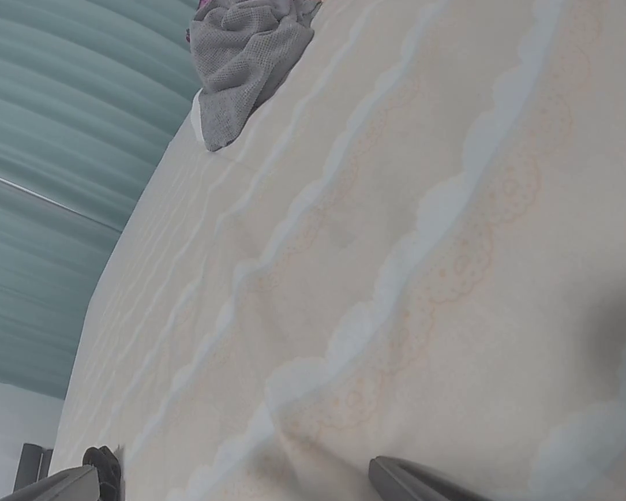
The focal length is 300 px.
What's the distance to the spot at 316,464 from the camera position? Give it in cm. Tell me briefly. -> 8.2 centimetres.
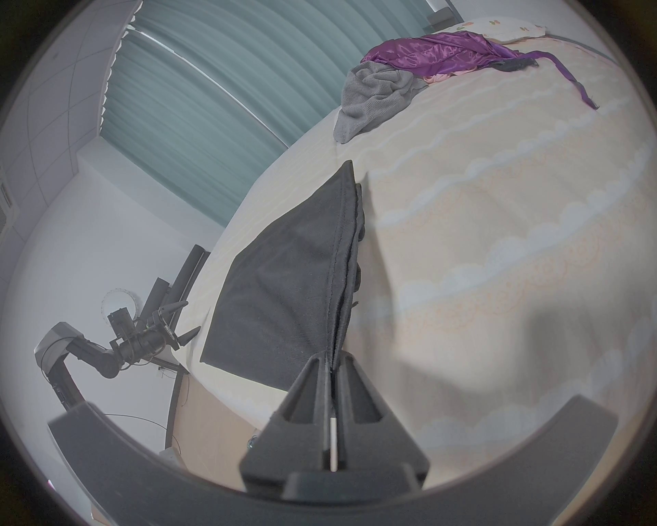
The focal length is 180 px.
What's the distance to the spot at 193,134 from the camera position? Give it in cm. Tell me briefly. -> 130.0 centimetres.
